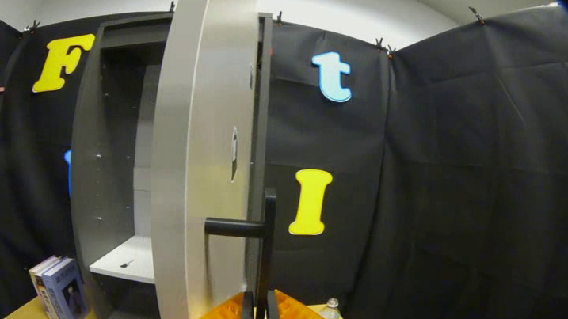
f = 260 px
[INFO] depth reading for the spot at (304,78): 97.4 cm
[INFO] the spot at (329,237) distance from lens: 99.9 cm
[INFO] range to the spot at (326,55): 99.2 cm
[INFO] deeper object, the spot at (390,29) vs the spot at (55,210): The spot at (390,29)
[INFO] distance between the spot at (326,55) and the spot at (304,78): 16.9 cm
